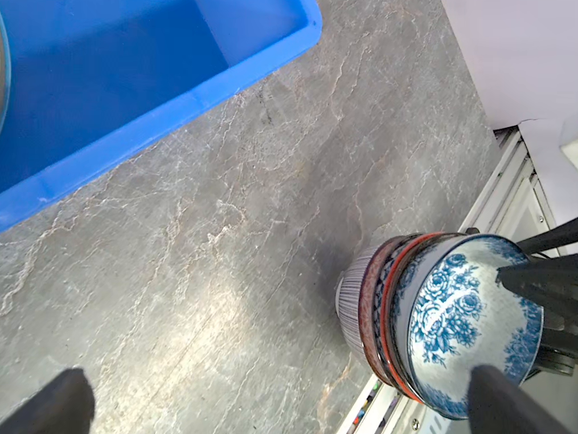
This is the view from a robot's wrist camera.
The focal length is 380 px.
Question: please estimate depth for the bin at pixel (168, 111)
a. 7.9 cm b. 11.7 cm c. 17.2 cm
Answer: c

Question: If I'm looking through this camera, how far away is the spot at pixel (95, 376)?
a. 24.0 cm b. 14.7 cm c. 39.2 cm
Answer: a

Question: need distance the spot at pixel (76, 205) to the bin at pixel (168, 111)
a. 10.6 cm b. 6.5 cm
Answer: a

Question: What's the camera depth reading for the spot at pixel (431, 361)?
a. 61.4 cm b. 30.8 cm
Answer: b

